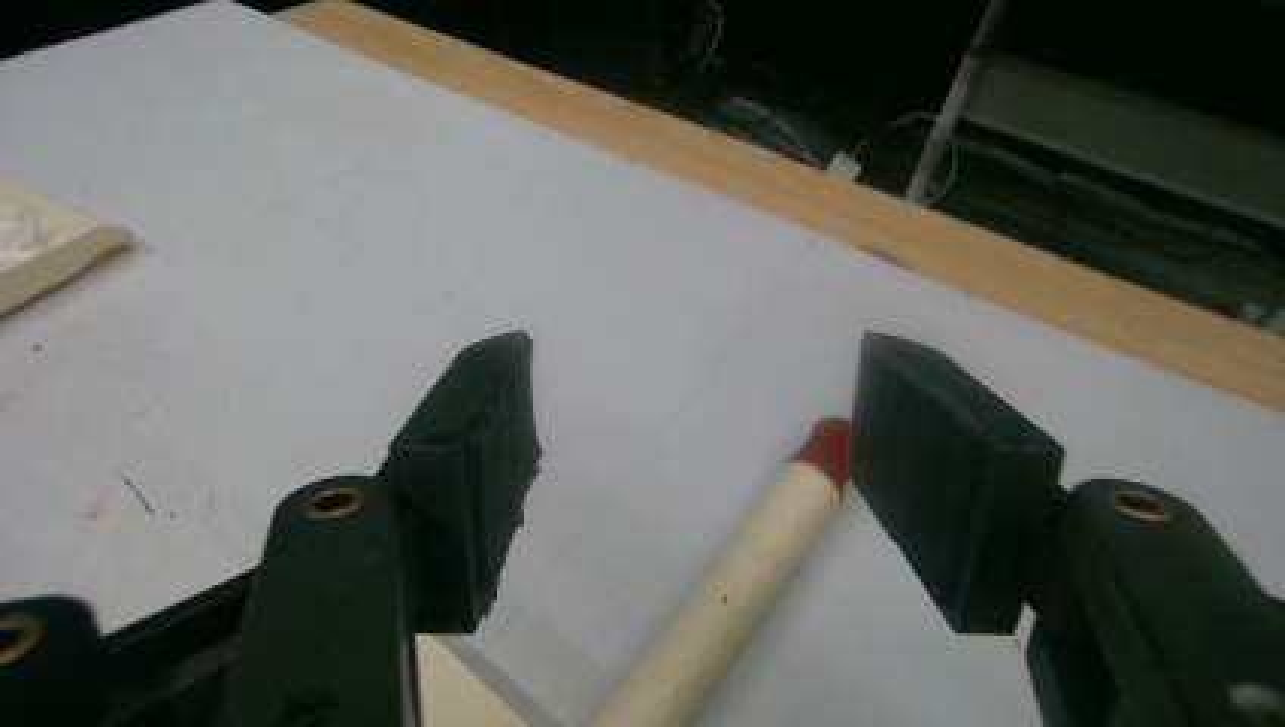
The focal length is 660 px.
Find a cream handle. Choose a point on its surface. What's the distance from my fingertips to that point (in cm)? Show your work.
Where the fingertips would meet: at (693, 413), depth ≈ 11.2 cm
Cream handle: at (728, 592), depth ≈ 18.9 cm
Forward = object depth - fingertip depth = 18.9 - 11.2 = 7.7 cm
Right of the fingertips ≈ 1.7 cm
Down from the fingertips ≈ 5.7 cm
Total distance = √(forward² + right² + down²) = √(7.7² + 1.7² + 5.7²) = 9.7 cm
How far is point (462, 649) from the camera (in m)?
0.195
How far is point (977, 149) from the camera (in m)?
1.618
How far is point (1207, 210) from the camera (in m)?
1.483
